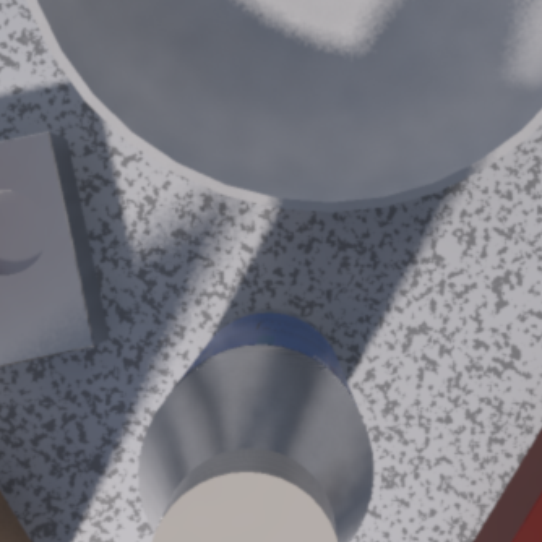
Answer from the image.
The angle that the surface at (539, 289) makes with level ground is 0°.
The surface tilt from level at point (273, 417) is 67°.
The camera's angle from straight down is 3°.
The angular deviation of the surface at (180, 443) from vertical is 23°.
